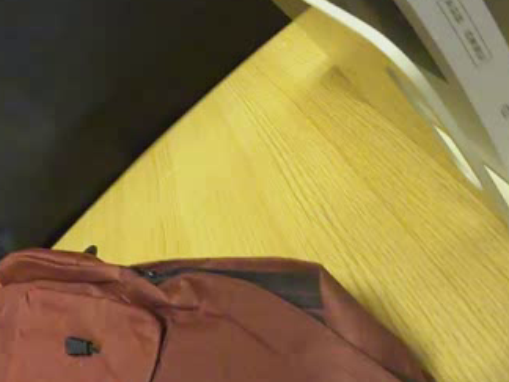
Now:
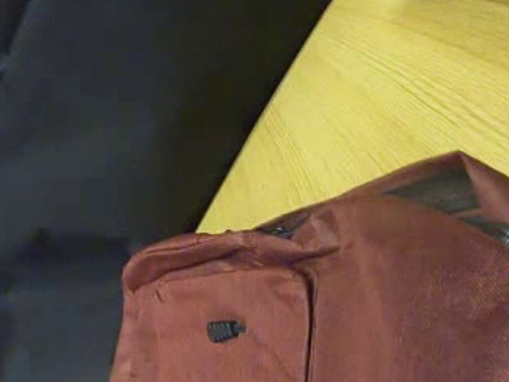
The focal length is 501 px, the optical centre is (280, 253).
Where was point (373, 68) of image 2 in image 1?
[259, 139]
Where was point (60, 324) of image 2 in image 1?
out of view
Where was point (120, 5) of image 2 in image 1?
[61, 14]
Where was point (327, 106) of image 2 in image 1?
[209, 159]
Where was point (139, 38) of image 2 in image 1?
[66, 48]
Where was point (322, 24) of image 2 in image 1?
[233, 77]
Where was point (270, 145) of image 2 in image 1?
[152, 179]
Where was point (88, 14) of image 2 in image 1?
[30, 14]
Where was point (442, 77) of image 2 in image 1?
[311, 170]
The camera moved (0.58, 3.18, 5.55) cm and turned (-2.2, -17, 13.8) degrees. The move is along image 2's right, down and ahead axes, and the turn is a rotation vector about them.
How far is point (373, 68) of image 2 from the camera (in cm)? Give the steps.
Match in image 1: (259, 139)
Lens distortion: too large to triangulate
Estimated depth ~ 41.9 cm
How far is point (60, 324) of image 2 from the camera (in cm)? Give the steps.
Match in image 1: out of view, so can't triangulate
Estimated depth ~ 74.7 cm
